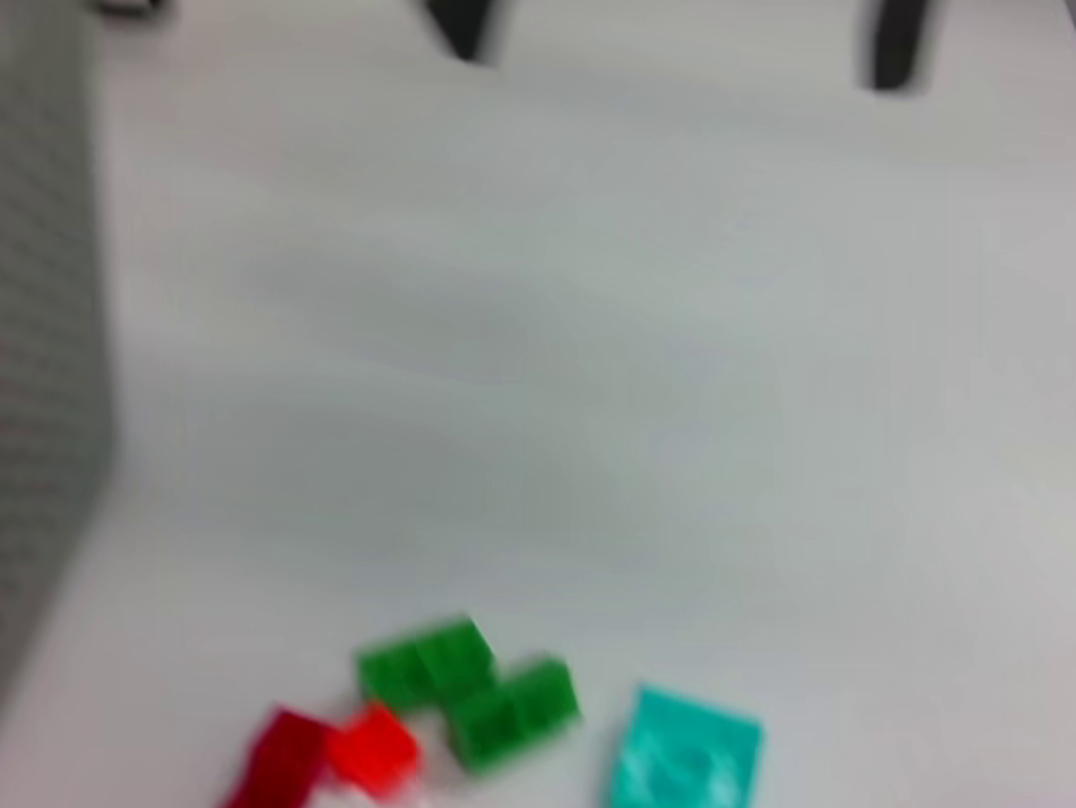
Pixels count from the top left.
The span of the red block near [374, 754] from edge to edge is 0.017 m.
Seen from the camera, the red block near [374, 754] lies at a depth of 0.283 m.
